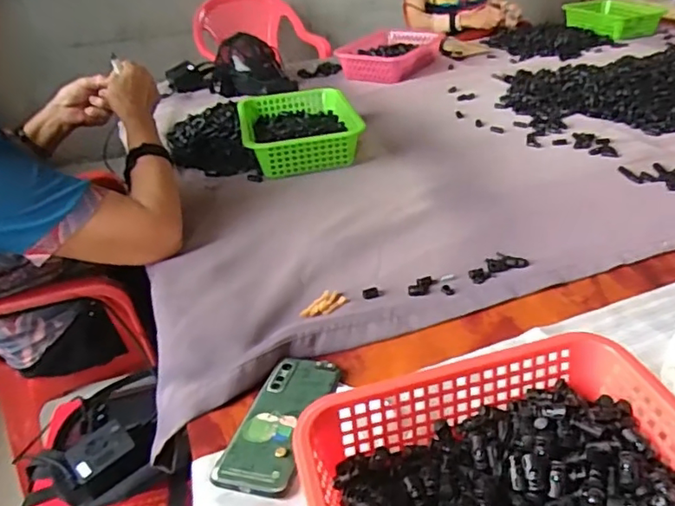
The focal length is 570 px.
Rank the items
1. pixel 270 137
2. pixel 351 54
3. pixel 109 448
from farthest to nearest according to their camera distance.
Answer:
pixel 351 54, pixel 270 137, pixel 109 448

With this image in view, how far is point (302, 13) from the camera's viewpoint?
2.334 m

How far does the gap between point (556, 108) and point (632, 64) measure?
0.253 meters

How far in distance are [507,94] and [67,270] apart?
956 mm

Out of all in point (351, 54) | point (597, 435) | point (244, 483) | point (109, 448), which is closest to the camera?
point (597, 435)

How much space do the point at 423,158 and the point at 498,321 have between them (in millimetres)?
447

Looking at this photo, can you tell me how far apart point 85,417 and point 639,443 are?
0.729 metres

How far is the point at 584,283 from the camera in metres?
0.693

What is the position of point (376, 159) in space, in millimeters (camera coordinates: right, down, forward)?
(72, -171, 1044)

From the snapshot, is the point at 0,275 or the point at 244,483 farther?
the point at 0,275

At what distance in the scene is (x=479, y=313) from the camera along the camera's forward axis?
67.0cm

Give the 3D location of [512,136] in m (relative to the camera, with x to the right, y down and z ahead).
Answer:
(0.340, -0.226, 1.086)

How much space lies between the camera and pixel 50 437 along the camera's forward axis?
0.868m

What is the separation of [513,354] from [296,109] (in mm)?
837

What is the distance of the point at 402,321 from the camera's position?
0.661 m

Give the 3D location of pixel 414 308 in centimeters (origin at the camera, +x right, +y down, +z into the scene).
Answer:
(9.3, 6.6, 68.0)

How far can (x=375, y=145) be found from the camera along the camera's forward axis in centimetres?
111.7

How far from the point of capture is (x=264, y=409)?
0.567m

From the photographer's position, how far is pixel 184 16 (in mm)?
2321

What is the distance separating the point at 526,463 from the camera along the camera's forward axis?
0.438 m

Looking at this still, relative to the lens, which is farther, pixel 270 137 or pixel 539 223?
pixel 270 137

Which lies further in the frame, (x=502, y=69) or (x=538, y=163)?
(x=502, y=69)

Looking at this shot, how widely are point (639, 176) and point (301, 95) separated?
675mm
